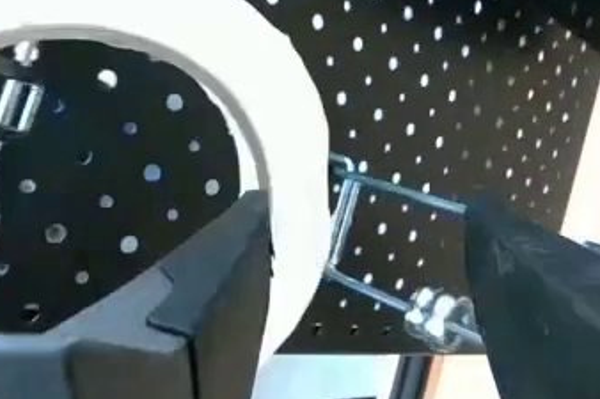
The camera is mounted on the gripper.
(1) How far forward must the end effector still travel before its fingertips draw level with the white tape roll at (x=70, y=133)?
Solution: 5.7 centimeters
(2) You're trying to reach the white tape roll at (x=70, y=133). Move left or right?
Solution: Left
